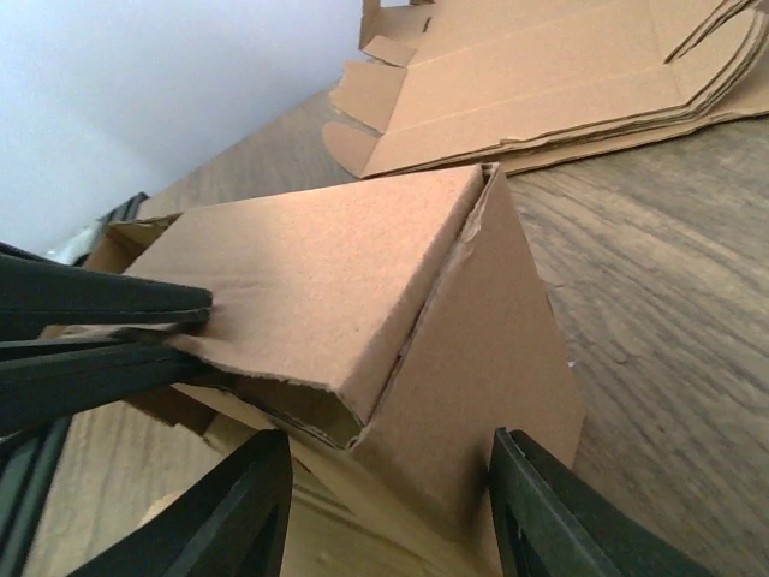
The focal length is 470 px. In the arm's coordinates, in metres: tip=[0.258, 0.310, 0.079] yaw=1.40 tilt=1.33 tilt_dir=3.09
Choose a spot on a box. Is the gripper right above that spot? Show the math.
Box: at (338, 275)
Going straight down, the gripper lands at: (389, 457)
Gap right in the picture ≈ 0.006 m (measured parallel to the ground, though from here the point appears left of the landing spot)
Gap up in the picture ≈ 0.015 m
Picture right, in the arm's axes = (cos(yaw), sin(yaw)) = (cos(1.40), sin(1.40)) = (0.170, 0.985)
Picture up, in the arm's axes = (-sin(yaw), cos(yaw)) = (-0.985, 0.170)
Move = gap right * picture right + gap up * picture up = 0.006 * (0.170, 0.985) + 0.015 * (-0.985, 0.170) = (-0.014, 0.008) m
Goal = tip + move = (0.258, 0.310) + (-0.014, 0.008) = (0.244, 0.318) m
Distance to move = sqrt((-0.014)^2 + 0.008^2) = 0.016 m
Lined up (within 0.02 m)? 0.016 < 0.02, so yes
